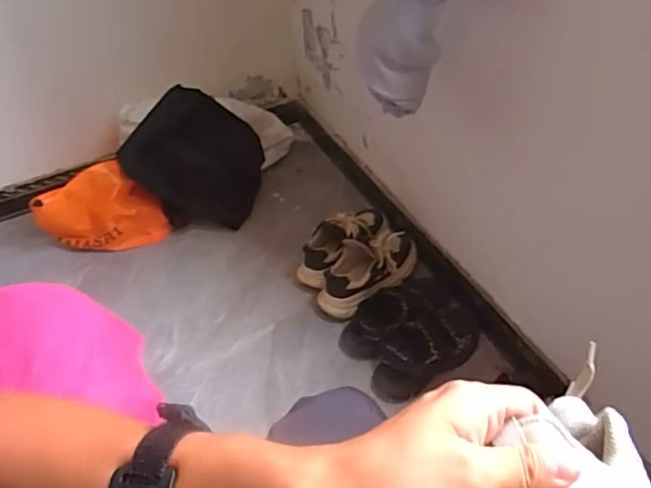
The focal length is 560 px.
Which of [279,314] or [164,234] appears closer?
[279,314]

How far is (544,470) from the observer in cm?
24.6

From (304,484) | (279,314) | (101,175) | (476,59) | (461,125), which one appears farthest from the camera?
(101,175)

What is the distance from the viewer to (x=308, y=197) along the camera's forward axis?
1.786 metres

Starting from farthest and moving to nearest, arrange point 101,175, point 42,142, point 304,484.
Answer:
1. point 42,142
2. point 101,175
3. point 304,484

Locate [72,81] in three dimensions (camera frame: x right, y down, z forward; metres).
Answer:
(-0.927, -0.597, 2.067)

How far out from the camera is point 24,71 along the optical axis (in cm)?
197.8

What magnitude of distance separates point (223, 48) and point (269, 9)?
0.267 metres

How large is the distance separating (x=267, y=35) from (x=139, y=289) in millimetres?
963

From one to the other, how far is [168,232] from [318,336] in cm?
61.6

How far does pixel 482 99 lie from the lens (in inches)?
47.47

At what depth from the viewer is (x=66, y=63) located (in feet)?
6.615

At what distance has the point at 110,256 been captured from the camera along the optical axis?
1703mm

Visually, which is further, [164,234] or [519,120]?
[164,234]

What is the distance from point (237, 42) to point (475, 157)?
1081 mm

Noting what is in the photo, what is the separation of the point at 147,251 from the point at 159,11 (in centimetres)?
80.7

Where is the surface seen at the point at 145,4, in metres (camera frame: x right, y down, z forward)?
(-0.584, -0.778, 1.822)

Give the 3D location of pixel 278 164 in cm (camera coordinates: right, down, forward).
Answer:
(-16.4, -27.6, 194.6)

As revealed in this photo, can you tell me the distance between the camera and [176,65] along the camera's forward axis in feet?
6.759

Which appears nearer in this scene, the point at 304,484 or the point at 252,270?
the point at 304,484

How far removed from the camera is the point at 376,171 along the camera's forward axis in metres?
1.612

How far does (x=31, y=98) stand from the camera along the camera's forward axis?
1.991 meters

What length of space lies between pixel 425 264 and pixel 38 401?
123.0 cm
